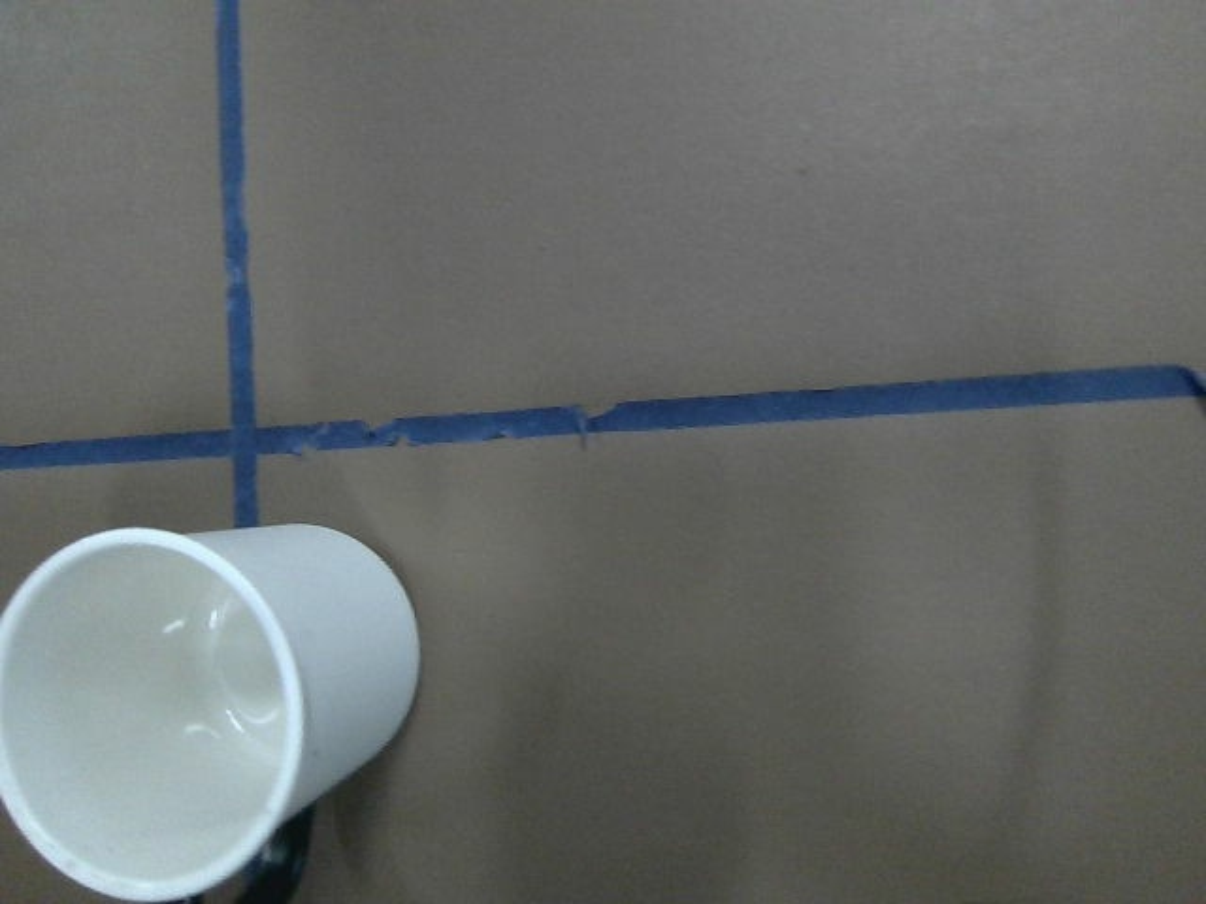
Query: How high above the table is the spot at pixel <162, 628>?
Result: around 1.4 inches
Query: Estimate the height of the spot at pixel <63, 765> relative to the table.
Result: around 2.8 inches
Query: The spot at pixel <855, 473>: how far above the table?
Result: around 0.0 inches
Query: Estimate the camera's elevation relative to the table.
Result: around 11.2 inches
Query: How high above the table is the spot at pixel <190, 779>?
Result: around 1.6 inches
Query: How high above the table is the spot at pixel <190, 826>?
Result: around 2.4 inches
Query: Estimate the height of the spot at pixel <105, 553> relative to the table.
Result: around 3.3 inches
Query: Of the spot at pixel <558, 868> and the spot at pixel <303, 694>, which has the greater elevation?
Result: the spot at pixel <303, 694>
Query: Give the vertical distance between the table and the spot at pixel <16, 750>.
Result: around 3.3 inches
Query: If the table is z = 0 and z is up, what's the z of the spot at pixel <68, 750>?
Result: around 2.7 inches
